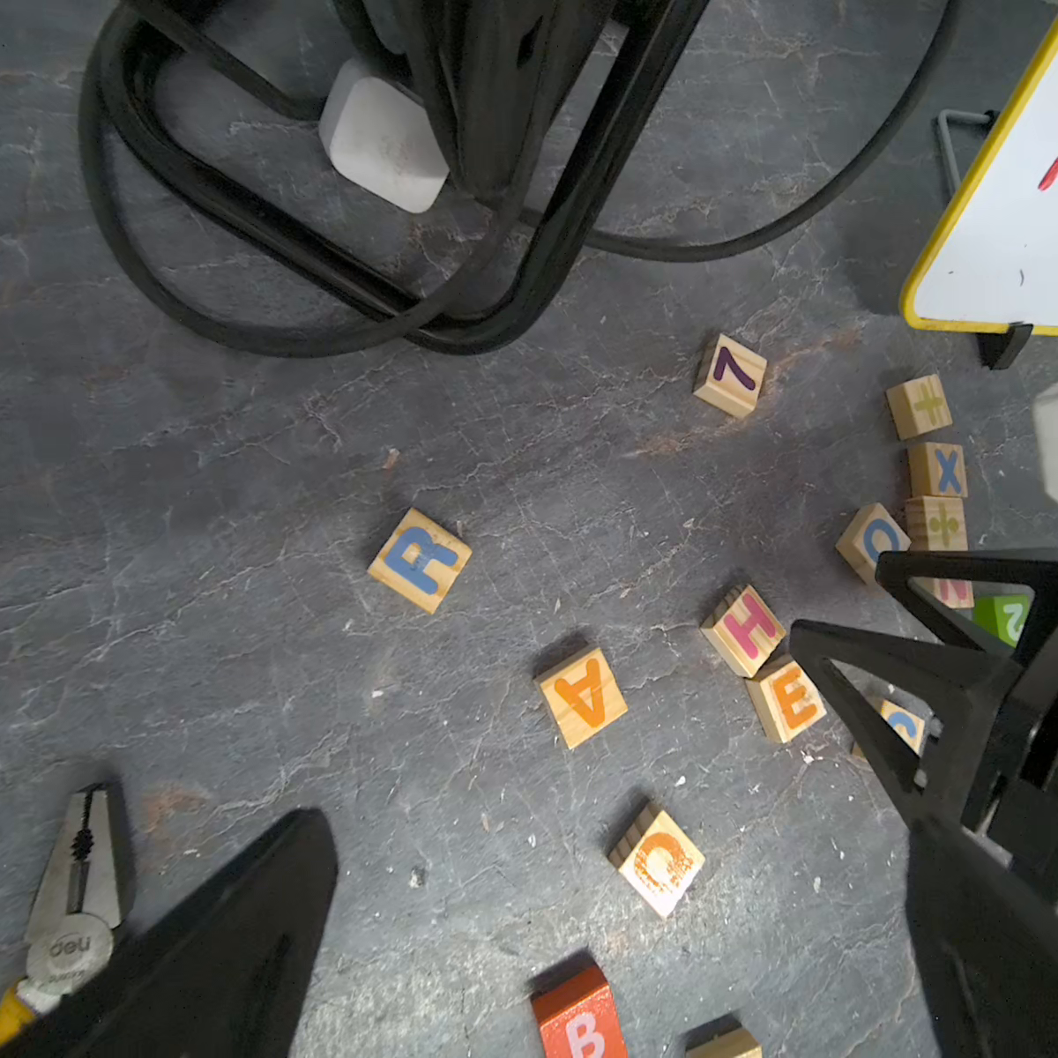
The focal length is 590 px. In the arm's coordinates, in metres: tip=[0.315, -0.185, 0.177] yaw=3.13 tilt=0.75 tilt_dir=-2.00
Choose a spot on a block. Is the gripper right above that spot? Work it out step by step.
Block: pixel (421, 560)
Where the gripper would land: (472, 722)
Gap right in the picture ≈ -0.024 m
Gap up in the picture ≈ 0.061 m
Picture right, in the arm's axes = (cos(yaw), sin(yaw)) = (cos(3.13), sin(3.13)) = (-1.000, 0.012)
Picture up, in the arm's axes = (-sin(yaw), cos(yaw)) = (-0.012, -1.000)
Move = gap right * picture right + gap up * picture up = -0.024 * (-1.000, 0.012) + 0.061 * (-0.012, -1.000) = (0.023, -0.061) m
Target = tip + move = (0.315, -0.185) + (0.023, -0.061) = (0.338, -0.246) m
Length of the move = sqrt(0.023^2 + (-0.061)^2) = 0.065 m
Lined up (within 0.02 m)? 0.065 >= 0.02, so no
